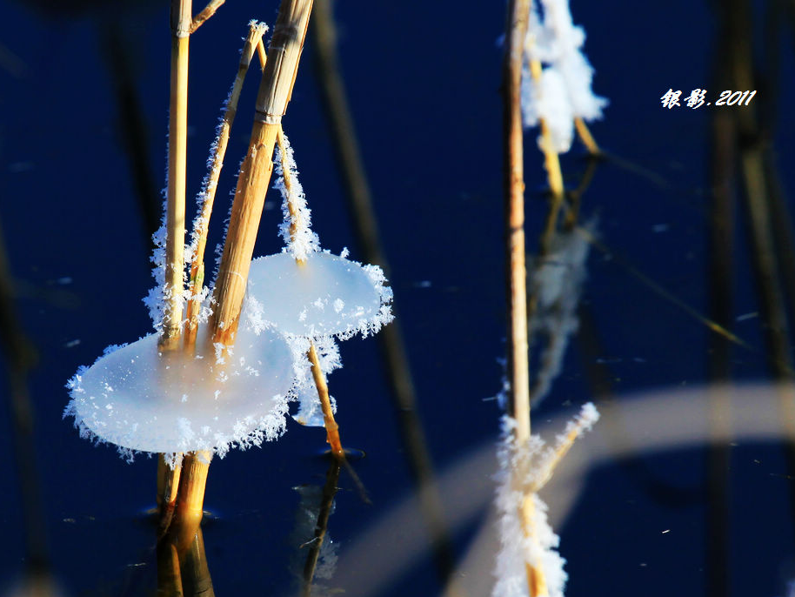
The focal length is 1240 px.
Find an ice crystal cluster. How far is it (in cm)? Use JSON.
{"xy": [243, 368], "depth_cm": 26.3}
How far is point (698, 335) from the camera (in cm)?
40.6
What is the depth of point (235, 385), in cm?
26.0
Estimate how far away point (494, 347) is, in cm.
40.6
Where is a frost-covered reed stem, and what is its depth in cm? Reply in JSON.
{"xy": [301, 261], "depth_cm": 30.3}
